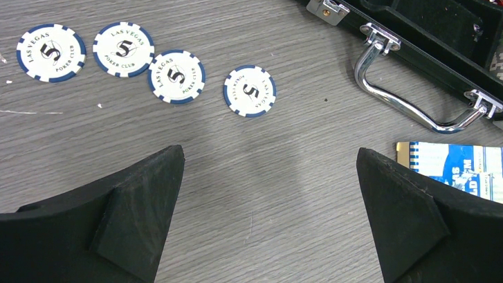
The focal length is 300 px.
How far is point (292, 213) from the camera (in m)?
0.225
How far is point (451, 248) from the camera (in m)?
0.072
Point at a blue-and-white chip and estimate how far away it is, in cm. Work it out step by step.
Position in the image: (51, 47)
Opposite edges: (51, 24), (51, 81)
Size in pixels = 81 − 24 = 57 px
Physical size ≈ 3.9 cm
Depth = focal length × physical size ÷ size in pixels = 300 × 3.9 ÷ 57 = 20.5 cm
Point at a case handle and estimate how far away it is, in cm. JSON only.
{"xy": [381, 42], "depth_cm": 22.7}
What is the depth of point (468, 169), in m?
0.242
